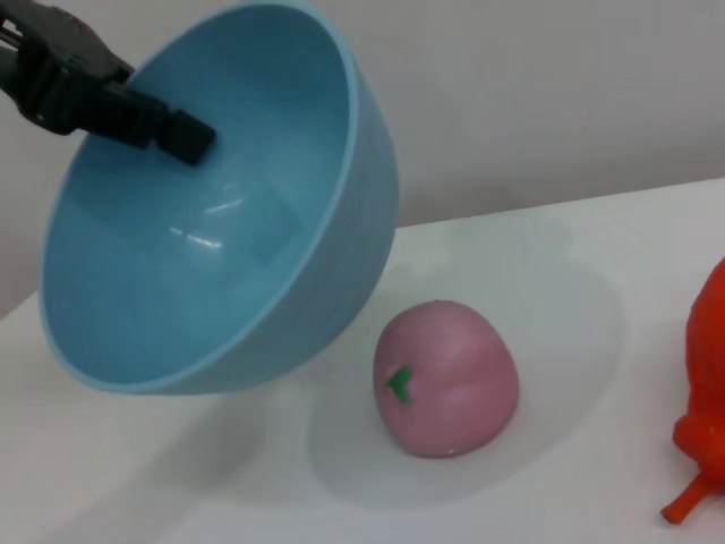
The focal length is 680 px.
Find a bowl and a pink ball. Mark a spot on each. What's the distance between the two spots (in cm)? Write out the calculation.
Bowl: at (228, 204), depth: about 33.2 cm
Pink ball: at (445, 377), depth: about 26.5 cm
Difference in the image plane: about 12.2 cm
Depth difference = 33.2 - 26.5 = 6.7 cm
Total distance = sqrt(difference in the image plane^2 + depth difference^2) = sqrt(12.2^2 + 6.7^2) = 13.9 cm
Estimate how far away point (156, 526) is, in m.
0.328
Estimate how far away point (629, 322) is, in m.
0.297
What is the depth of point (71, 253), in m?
0.303
